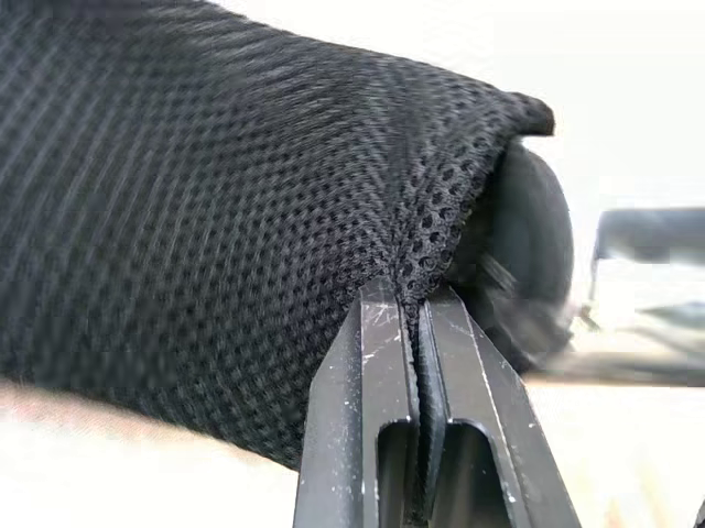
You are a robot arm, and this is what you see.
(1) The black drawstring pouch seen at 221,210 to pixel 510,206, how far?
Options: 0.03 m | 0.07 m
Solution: 0.07 m
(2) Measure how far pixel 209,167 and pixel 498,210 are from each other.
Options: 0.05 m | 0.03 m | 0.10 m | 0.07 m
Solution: 0.07 m
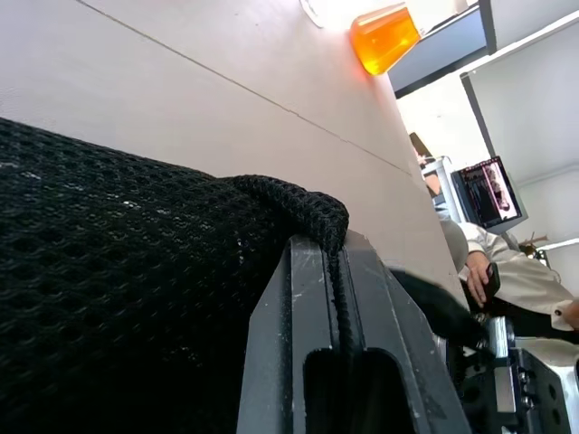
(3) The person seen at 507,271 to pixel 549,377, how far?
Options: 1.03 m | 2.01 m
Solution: 1.03 m
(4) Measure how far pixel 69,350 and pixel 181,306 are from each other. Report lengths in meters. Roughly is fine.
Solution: 0.02 m
